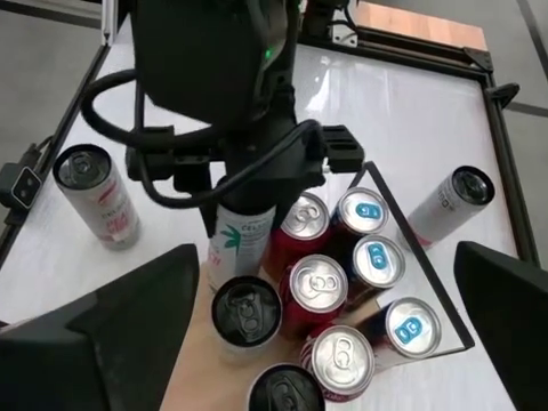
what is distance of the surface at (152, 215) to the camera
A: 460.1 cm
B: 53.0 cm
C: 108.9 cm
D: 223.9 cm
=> B
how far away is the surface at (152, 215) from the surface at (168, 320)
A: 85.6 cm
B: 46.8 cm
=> B
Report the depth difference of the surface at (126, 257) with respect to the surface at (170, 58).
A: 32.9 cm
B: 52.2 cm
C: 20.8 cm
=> A
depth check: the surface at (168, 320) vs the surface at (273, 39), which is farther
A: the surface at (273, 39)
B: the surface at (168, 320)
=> A
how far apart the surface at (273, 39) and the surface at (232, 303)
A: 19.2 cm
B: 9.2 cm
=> A
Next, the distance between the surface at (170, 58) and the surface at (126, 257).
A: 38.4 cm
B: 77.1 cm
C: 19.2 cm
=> A
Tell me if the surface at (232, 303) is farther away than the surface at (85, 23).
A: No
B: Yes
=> A
